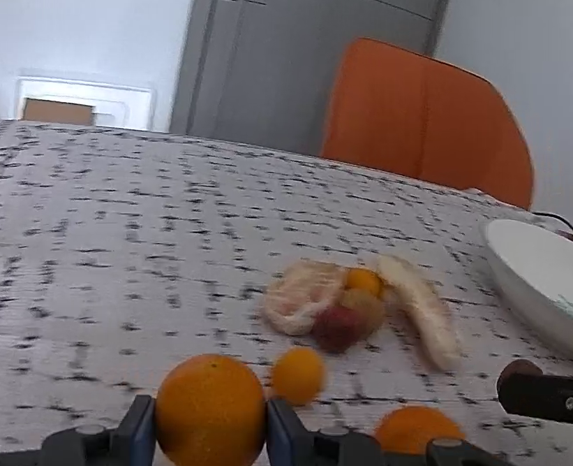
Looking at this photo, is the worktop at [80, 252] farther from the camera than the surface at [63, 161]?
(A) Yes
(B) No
B

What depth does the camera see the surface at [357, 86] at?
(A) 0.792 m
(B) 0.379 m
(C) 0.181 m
A

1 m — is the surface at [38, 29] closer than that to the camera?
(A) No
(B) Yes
A

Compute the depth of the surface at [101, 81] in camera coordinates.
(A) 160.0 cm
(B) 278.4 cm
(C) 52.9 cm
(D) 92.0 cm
A

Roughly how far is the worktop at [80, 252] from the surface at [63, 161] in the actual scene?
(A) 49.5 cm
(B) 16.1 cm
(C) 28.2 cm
B

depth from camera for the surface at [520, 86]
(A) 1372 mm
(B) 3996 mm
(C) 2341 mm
A

